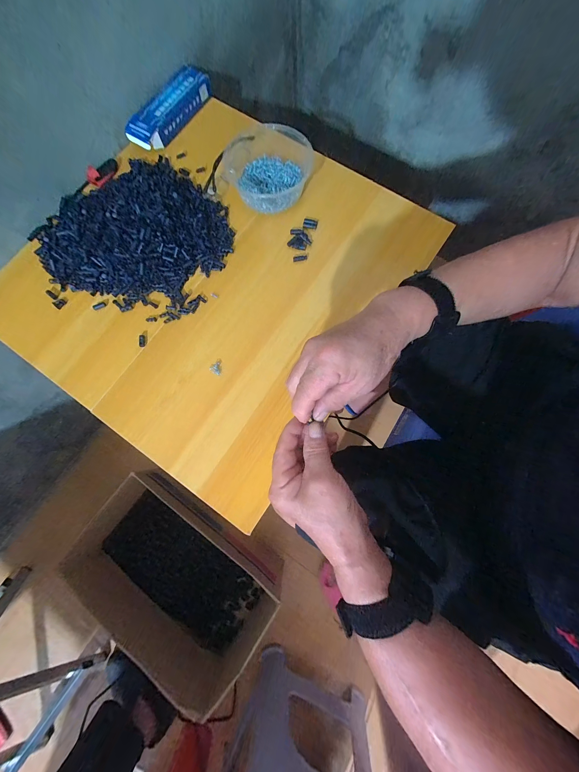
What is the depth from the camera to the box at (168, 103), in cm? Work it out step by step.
Edge pixels: (135, 144), (207, 73)
True size across the line of sight ≈ 18.4 cm
Apparent size = √((207 - 135)² + (144 - 73)²) = 101 px
Focal length ≈ 270 px
Depth = focal length · true size / apparent size = 270 · 18.4 / 101 = 49.2 cm
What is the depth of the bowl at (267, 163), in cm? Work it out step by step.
Edge pixels: (220, 169), (312, 168)
True size across the line of sight ≈ 16.0 cm
Apparent size = √((312 - 220)² + (169 - 168)²) = 92 px
Depth = focal length · true size / apparent size = 270 · 16.0 / 92 = 47.0 cm
